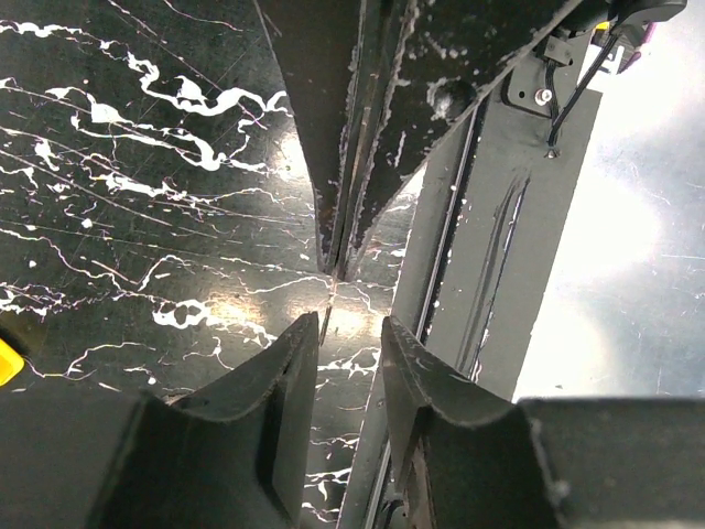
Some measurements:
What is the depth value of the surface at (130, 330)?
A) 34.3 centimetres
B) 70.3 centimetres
A
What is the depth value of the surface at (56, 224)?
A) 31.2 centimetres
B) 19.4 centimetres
A
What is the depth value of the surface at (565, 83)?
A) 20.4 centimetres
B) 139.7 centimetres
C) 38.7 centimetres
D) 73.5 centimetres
C
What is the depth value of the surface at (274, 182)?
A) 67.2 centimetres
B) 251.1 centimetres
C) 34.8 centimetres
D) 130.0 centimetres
C
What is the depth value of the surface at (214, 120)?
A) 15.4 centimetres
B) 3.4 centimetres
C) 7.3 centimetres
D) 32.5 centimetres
D
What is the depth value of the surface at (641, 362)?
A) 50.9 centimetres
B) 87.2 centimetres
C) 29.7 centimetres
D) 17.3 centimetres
A
